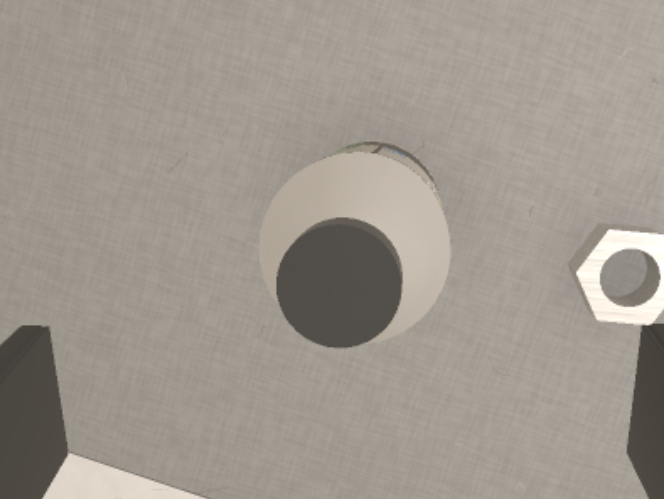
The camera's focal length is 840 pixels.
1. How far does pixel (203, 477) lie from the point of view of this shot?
roughly 0.395 m
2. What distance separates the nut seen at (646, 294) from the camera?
roughly 0.348 m
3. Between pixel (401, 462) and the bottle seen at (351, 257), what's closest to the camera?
the bottle seen at (351, 257)
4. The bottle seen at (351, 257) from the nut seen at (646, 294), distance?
roughly 0.198 m
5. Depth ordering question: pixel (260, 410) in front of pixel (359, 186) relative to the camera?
no
